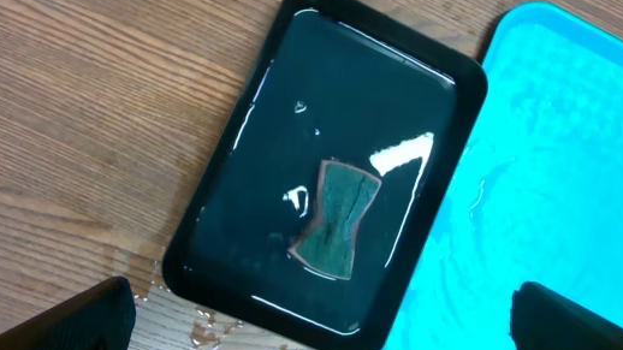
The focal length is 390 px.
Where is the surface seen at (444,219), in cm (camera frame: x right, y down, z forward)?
(12.4, 4.1, 36.1)

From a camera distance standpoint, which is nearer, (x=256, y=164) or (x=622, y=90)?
(x=256, y=164)

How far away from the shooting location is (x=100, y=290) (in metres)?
0.09

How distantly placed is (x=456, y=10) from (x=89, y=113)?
0.34 metres

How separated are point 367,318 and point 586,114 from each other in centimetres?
29.4

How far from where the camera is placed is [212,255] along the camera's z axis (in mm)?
338

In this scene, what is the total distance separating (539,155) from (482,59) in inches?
4.32

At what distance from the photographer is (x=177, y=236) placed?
314 mm

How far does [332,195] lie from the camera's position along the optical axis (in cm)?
32.5

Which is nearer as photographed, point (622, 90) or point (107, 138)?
point (107, 138)

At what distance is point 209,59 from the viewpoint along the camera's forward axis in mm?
341

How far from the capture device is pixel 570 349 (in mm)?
74

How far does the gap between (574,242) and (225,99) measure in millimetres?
360

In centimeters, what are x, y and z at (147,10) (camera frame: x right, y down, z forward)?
(-14.2, -14.2, 33.5)

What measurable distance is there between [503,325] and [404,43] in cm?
27.9

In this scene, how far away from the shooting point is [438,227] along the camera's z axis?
0.36 meters

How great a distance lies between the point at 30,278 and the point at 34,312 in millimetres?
27

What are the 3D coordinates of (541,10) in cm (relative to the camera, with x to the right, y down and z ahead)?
(22.3, -16.0, 36.3)

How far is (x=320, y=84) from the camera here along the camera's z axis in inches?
13.63

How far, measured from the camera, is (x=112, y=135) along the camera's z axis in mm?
332

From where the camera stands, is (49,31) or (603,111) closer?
(49,31)
